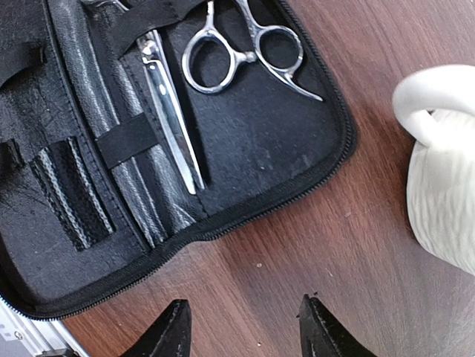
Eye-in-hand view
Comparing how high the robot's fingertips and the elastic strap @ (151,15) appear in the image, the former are lower.
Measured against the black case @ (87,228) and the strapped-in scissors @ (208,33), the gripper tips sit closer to the black case.
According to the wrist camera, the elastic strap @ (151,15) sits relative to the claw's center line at 0.119 metres up.
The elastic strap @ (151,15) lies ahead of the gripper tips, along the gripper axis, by 0.060 metres.
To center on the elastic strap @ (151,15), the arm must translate left.
